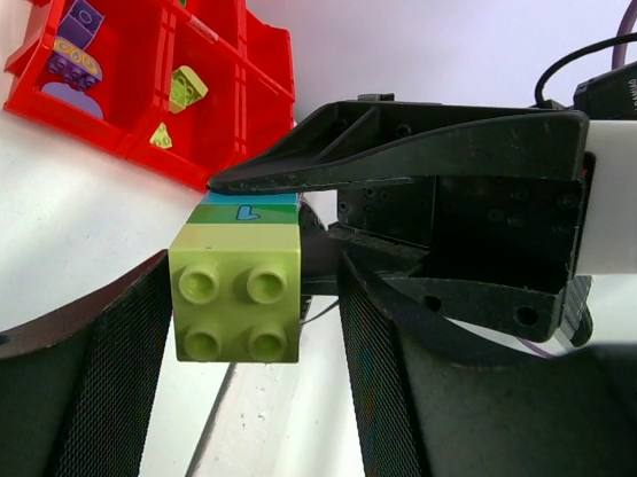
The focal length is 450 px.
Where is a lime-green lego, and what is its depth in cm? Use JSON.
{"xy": [234, 273], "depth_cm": 11.1}
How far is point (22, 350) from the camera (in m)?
0.070
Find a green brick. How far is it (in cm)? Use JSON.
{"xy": [203, 213], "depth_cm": 13.5}
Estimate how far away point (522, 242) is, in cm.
15.9
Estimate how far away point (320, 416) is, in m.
0.681
